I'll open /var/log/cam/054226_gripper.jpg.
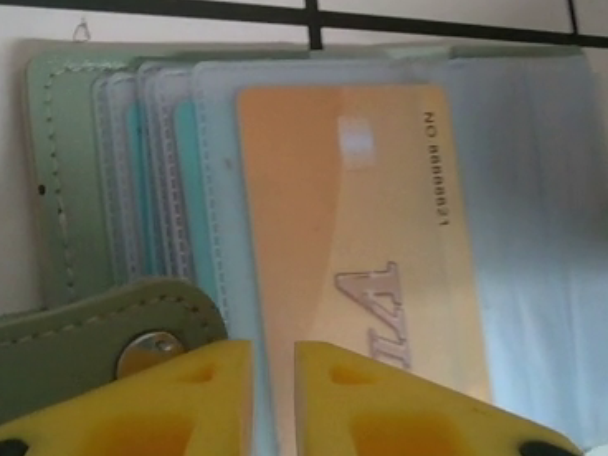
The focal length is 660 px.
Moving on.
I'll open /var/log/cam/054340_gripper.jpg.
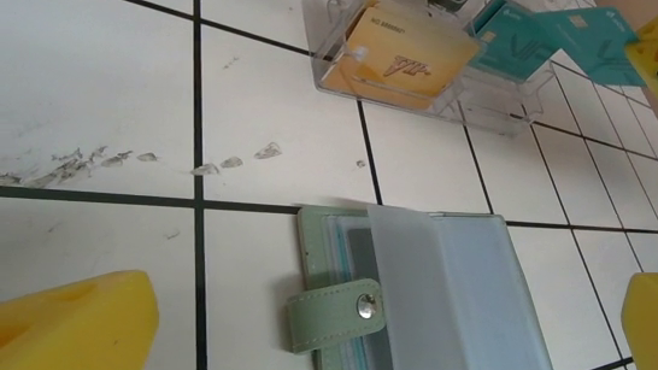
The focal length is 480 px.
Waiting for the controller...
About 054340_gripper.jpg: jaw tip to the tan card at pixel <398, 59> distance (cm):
20.8
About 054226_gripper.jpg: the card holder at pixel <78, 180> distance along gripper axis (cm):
2.3
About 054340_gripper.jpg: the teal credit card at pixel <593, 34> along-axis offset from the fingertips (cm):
20.6
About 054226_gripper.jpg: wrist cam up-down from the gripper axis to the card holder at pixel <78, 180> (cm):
up 1.8
